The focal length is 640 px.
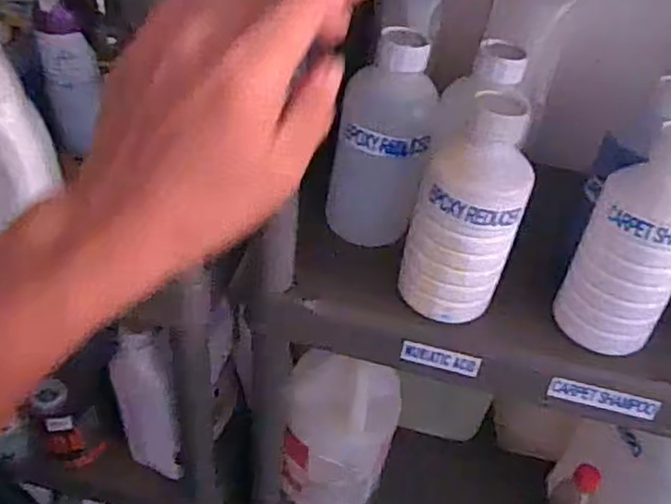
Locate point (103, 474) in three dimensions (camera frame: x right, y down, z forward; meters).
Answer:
(-0.400, 0.384, 1.113)

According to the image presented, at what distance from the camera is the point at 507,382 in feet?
3.300

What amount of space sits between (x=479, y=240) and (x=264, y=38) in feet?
1.315

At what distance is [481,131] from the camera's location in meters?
0.535

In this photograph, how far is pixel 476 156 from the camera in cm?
54.0

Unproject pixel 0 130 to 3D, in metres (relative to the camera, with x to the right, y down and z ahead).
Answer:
(-0.307, -0.111, 0.593)

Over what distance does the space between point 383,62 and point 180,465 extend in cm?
62.9

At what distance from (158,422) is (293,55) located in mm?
734

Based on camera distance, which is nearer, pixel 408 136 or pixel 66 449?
pixel 408 136

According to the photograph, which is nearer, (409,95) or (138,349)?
(409,95)

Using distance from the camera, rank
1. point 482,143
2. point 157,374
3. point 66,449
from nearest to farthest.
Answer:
point 482,143, point 157,374, point 66,449

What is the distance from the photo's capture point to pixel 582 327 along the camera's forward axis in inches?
24.84

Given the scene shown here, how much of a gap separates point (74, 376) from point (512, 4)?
71.4cm

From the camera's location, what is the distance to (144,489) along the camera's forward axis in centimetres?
117.2

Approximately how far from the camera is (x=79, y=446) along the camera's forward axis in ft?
3.009

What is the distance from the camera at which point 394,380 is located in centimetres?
82.0

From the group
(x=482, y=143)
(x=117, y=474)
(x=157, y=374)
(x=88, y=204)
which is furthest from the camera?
(x=117, y=474)

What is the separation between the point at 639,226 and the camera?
0.551 m

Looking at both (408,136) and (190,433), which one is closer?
(408,136)

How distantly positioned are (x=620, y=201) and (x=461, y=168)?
0.461 feet

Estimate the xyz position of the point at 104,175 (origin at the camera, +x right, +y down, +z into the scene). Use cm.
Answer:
(-7.6, -2.5, 21.2)

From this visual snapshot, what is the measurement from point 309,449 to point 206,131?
0.700 m

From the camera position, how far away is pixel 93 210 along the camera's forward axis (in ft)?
0.691
